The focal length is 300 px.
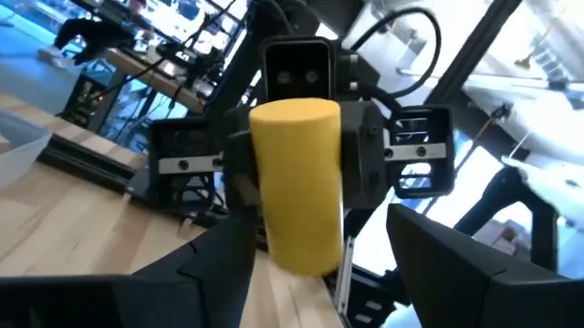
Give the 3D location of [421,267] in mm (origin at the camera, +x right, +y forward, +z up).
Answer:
(35, 82, -28)

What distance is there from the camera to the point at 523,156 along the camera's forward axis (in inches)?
161.77

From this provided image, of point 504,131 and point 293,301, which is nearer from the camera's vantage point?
point 293,301

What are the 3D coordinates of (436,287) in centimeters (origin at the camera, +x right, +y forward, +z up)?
(3.6, 7.5, -3.1)

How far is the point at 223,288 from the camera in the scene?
0.232 feet

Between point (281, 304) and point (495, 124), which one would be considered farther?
point (495, 124)

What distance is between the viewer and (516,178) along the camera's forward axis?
532 millimetres

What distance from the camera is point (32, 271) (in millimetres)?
298

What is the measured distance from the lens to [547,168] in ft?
12.481

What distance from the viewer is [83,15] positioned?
346.5 cm

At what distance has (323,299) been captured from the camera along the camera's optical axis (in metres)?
0.562

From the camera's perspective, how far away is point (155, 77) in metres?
1.633

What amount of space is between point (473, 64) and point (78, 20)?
4.120 meters

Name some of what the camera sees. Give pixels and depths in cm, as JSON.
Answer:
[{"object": "cylinder", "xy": [296, 185], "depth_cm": 9.5}]

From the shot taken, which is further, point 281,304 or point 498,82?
point 498,82

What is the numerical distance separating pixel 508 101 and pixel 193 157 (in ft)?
15.674

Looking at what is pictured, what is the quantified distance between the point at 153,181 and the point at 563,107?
4153mm

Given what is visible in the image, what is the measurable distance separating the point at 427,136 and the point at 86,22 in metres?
4.191
